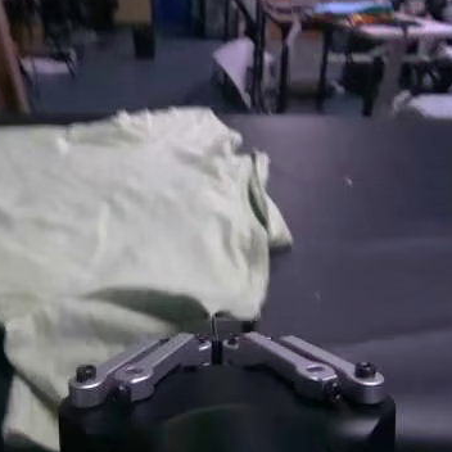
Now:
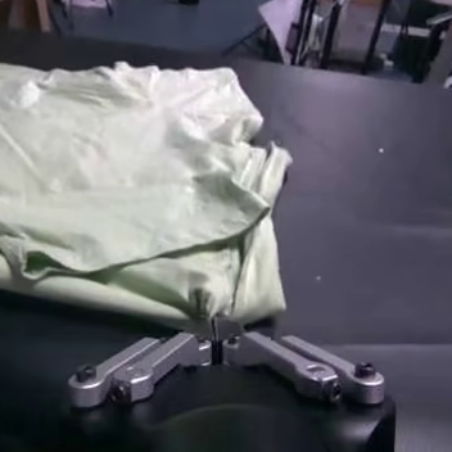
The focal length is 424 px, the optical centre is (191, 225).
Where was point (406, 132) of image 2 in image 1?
[366, 162]
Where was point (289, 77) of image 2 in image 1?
[256, 126]
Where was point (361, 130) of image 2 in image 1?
[329, 165]
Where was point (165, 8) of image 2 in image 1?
[123, 66]
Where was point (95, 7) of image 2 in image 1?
[58, 72]
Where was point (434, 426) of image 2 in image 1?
[428, 398]
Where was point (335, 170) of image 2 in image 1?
[314, 203]
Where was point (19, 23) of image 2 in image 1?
out of view
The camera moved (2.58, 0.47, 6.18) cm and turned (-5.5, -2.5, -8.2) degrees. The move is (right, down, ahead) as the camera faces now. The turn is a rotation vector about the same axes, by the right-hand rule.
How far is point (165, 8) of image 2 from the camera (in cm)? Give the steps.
Match in image 1: (123, 66)
Lens distortion: small
With the camera's turn undone = (123, 66) rotated by (5.5, 2.5, 8.2) degrees = (166, 12)
Parallax in y = 12 − 8 = 4 px, too small to triangulate
Depth by eye ≈ 461.1 cm
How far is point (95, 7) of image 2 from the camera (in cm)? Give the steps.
Match in image 1: (58, 72)
Lens distortion: small
With the camera's turn undone = (58, 72) rotated by (5.5, 2.5, 8.2) degrees = (100, 9)
Parallax in x = 100 − 95 = 5 px, too small to triangulate
Depth by eye ≈ 438.3 cm
